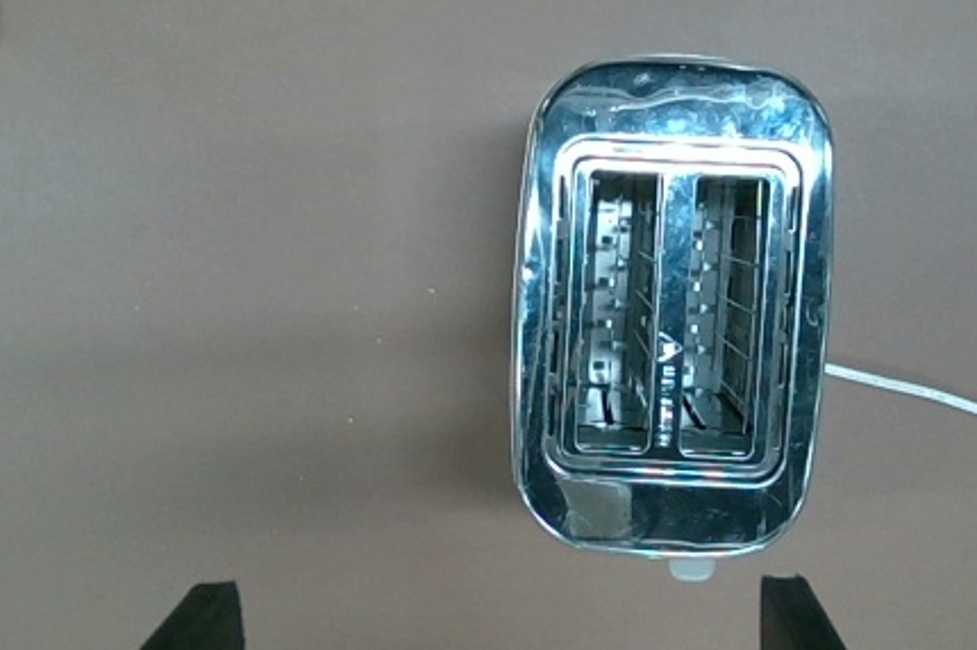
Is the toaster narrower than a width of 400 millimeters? Yes.
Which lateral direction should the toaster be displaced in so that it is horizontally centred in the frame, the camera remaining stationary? left
